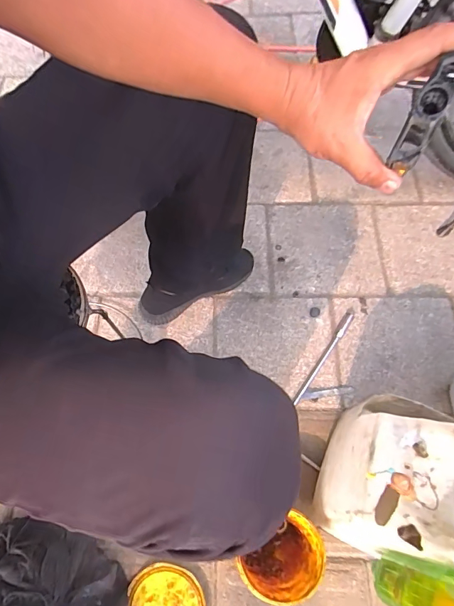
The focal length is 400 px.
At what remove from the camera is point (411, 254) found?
0.945 meters

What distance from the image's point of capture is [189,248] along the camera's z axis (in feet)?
2.344

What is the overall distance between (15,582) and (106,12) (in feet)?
2.384

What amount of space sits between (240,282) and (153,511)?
0.681 meters

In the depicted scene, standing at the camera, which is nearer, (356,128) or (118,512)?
(118,512)

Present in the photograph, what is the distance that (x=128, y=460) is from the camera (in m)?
0.234

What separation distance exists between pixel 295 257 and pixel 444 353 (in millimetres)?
358

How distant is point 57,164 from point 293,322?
553 mm

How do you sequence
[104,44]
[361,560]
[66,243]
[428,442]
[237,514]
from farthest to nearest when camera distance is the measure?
[361,560] > [66,243] > [428,442] > [104,44] > [237,514]

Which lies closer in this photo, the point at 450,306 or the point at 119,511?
the point at 119,511

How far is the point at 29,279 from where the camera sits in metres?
0.541

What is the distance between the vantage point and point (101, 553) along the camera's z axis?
62.9 centimetres

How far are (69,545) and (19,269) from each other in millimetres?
470

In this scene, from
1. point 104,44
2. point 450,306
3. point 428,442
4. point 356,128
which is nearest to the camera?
point 104,44

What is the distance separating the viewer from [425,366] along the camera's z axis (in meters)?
0.821

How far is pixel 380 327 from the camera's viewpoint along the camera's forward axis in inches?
33.79

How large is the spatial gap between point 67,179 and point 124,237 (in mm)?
433

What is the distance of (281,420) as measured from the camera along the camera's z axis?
263 millimetres

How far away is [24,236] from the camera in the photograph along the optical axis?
0.534m

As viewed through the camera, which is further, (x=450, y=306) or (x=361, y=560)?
(x=450, y=306)

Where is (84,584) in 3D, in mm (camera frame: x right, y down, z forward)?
(-231, 456, 585)

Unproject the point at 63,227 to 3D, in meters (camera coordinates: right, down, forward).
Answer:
(-0.230, -0.105, 0.546)

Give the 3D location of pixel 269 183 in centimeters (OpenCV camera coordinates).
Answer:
(10.0, -28.9, 102.3)
